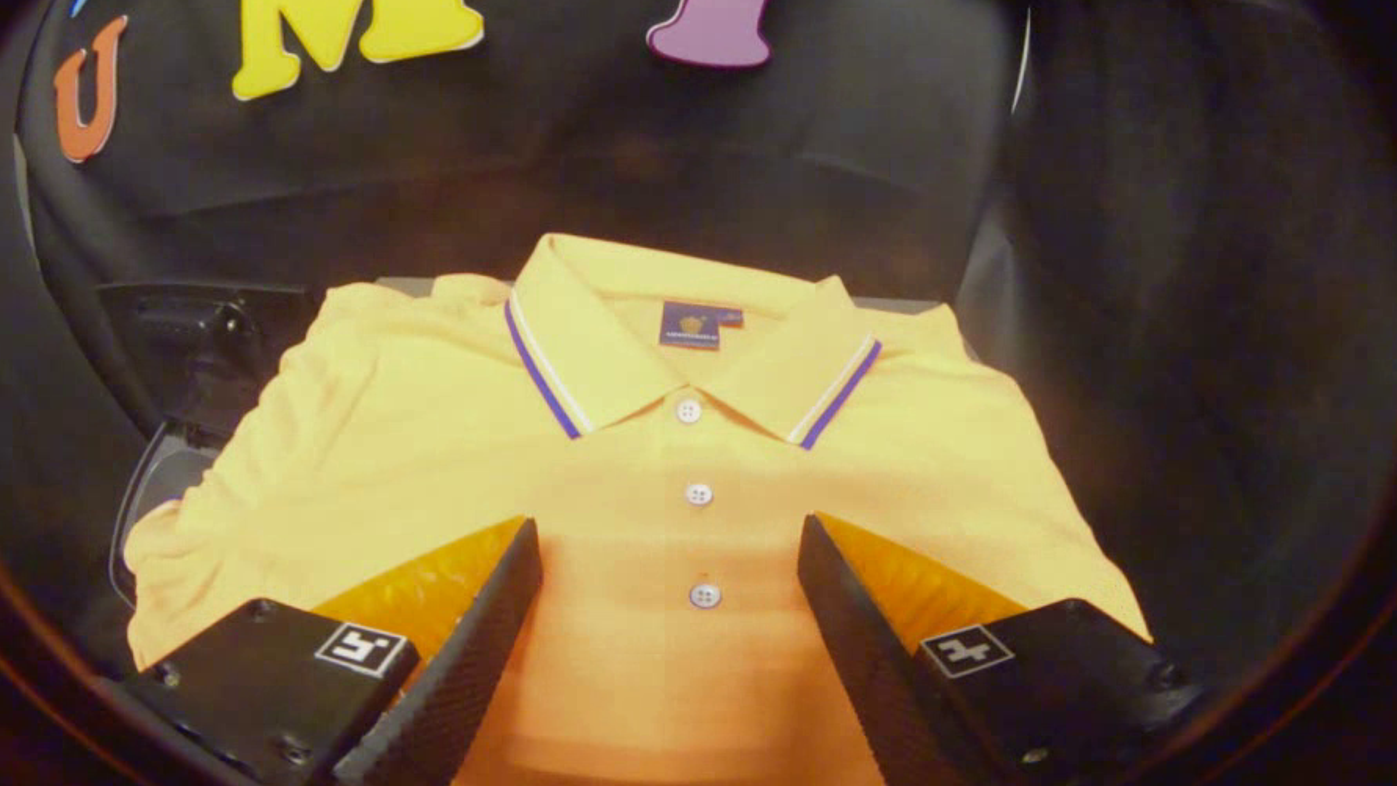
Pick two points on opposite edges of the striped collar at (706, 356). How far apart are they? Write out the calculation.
True size ≈ 13.9 cm
Opposite edges: (508, 326), (858, 380)
Size in the image = √((858 - 508)² + (380 - 326)²) = 354 px
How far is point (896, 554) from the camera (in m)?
0.110
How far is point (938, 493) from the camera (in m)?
0.147
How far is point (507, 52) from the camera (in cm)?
44.4
